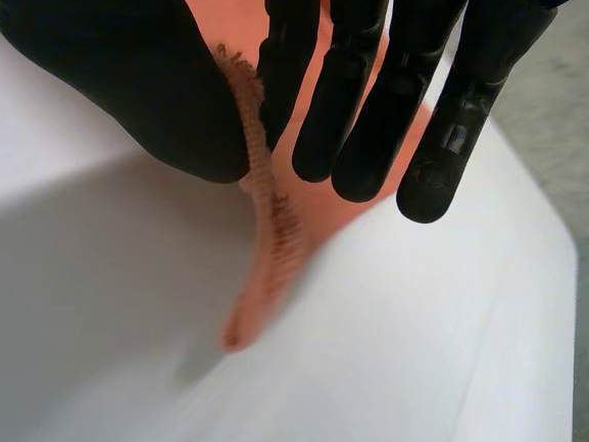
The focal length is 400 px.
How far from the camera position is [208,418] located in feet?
0.51

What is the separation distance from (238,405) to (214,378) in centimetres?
1.5

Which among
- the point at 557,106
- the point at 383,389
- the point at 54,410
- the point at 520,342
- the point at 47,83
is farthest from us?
the point at 557,106

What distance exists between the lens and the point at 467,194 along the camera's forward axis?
0.39 meters

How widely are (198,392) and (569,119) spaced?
0.60m

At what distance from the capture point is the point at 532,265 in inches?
17.23

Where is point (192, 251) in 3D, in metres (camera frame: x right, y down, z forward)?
(-0.046, 0.014, 0.182)

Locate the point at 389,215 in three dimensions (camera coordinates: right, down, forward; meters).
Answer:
(0.068, -0.004, 0.287)

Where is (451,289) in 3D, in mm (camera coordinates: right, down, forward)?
(119, 52, 303)

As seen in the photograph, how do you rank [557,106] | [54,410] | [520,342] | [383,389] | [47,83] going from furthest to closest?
1. [557,106]
2. [520,342]
3. [383,389]
4. [47,83]
5. [54,410]

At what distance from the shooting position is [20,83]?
16.3cm

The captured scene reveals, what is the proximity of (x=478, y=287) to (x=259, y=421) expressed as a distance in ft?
0.77

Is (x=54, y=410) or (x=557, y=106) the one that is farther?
(x=557, y=106)

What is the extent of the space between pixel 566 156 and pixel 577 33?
0.538 ft

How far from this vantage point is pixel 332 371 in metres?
0.20

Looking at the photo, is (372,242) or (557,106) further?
(557,106)

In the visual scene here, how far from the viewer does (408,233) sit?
29.5 centimetres

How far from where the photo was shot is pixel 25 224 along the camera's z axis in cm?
14.5

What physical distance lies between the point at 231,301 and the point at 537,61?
56.3 centimetres

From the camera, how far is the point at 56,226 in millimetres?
152

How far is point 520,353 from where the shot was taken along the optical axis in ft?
1.11

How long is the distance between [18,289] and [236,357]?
85 mm

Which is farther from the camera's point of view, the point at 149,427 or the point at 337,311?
the point at 337,311
